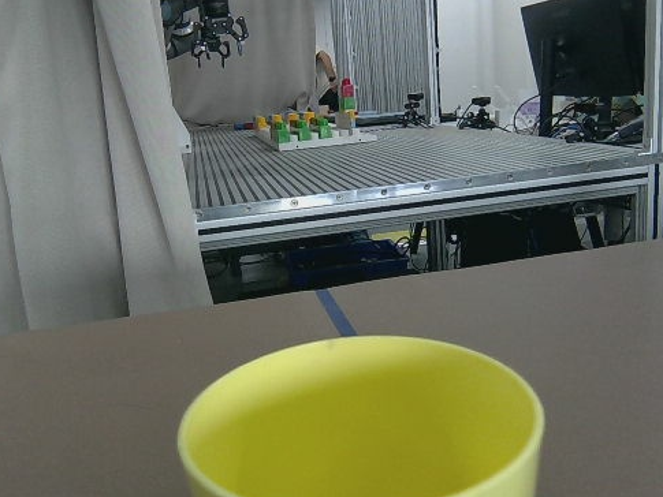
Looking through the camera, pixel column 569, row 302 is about 42 cm away.
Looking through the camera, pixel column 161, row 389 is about 35 cm away.
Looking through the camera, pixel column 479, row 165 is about 124 cm away.
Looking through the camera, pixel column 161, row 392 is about 35 cm away.
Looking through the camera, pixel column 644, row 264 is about 49 cm away.
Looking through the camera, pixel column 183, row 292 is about 96 cm away.
